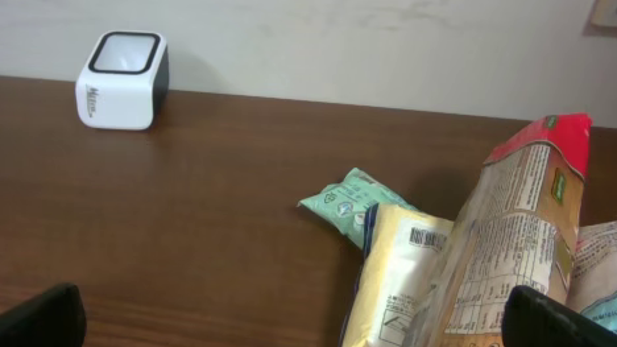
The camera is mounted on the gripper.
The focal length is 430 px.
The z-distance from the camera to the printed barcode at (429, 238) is 30.9 cm.
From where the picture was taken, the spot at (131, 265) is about 33.2 cm away.
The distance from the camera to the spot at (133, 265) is 33.2 cm.
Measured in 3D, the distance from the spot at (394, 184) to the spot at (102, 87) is 35.1 cm.
